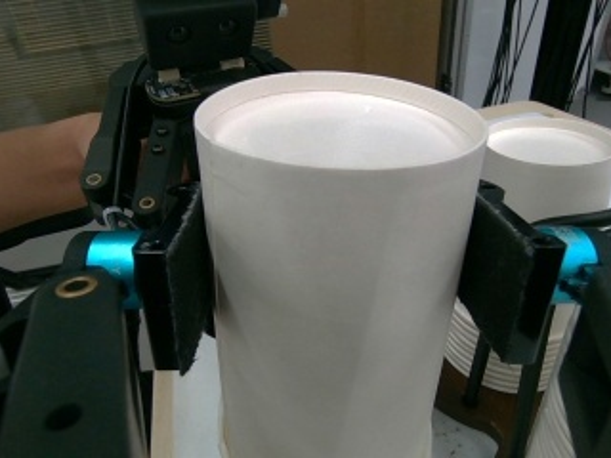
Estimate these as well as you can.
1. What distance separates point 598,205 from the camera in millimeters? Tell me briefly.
The camera is 174 mm from point 598,205.
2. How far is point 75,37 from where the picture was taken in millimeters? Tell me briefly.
About 1795 mm from the camera.
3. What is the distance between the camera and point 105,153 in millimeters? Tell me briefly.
I'd estimate 148 mm.
